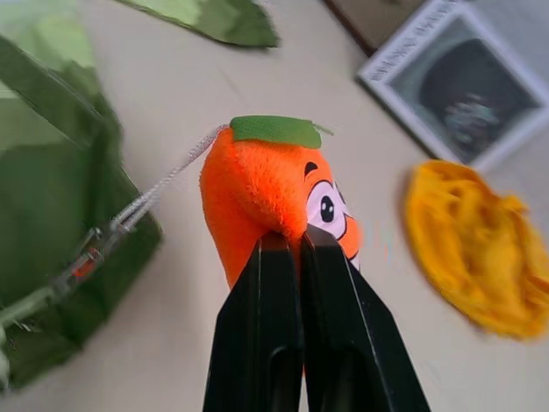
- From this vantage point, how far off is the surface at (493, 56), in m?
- About 0.507 metres.
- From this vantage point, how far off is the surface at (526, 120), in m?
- About 0.531 metres.
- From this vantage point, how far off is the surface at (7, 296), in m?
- About 0.149 metres.
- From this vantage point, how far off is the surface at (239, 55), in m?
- About 0.400 metres.
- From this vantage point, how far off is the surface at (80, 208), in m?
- About 0.189 metres.
